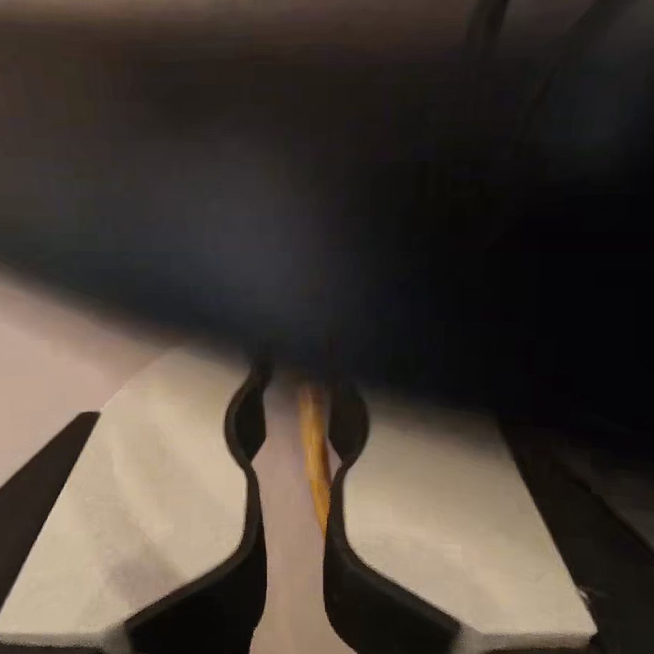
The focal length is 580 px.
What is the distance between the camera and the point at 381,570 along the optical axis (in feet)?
0.221

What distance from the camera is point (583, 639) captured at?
0.062 metres

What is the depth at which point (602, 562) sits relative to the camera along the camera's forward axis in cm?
7.0

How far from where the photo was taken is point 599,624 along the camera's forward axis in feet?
0.208

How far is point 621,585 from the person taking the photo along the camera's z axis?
0.068 m

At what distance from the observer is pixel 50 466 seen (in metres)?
0.080

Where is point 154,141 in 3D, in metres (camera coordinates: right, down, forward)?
(-0.015, -0.016, 0.051)

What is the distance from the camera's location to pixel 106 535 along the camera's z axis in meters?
0.070

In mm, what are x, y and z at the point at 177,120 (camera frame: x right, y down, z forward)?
(-13, -18, 52)

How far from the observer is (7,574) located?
0.065 metres

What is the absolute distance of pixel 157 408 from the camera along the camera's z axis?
93 millimetres
